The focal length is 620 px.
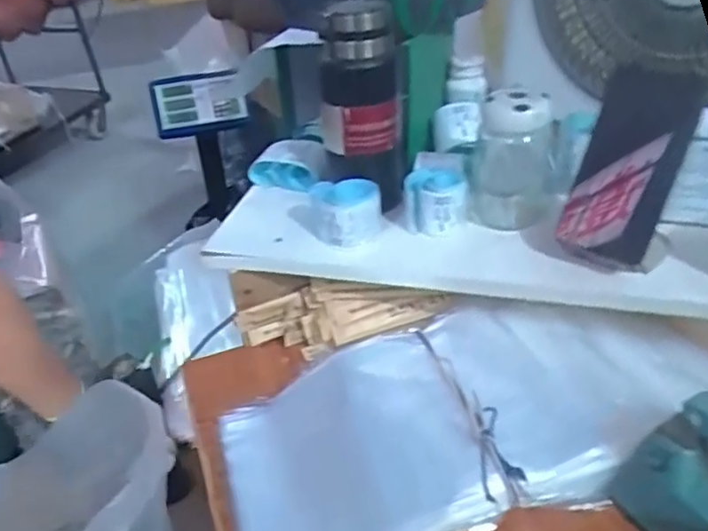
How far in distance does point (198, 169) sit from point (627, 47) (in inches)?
65.59

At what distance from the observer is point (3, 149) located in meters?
2.09

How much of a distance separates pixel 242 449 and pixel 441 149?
0.40 metres

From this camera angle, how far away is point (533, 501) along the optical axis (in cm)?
50.1

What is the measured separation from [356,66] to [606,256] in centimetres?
28.9

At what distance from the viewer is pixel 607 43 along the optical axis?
714 millimetres

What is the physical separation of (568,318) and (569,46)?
0.34 metres

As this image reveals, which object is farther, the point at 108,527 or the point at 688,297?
the point at 688,297

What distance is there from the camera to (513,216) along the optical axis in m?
0.65

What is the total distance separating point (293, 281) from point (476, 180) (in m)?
0.22

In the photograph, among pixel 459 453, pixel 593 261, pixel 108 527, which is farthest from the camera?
pixel 593 261

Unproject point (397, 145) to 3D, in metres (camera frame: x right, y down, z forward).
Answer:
(0.046, -0.128, 0.667)

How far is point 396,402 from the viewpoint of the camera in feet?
1.86

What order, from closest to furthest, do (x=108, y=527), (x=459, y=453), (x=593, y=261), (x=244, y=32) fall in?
(x=108, y=527) < (x=459, y=453) < (x=593, y=261) < (x=244, y=32)

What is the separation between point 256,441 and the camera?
0.58m

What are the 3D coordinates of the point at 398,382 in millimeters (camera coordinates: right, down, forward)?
(41, 110, 586)

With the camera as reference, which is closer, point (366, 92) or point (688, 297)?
point (688, 297)

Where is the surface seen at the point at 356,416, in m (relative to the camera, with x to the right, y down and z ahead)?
(0.002, 0.139, 0.568)

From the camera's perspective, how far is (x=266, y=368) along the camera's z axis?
67.7 cm

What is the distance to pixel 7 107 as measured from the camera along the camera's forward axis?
2.07m

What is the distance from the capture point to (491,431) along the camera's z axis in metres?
0.52

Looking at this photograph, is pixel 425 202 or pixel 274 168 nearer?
pixel 425 202

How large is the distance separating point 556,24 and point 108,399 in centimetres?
63.7
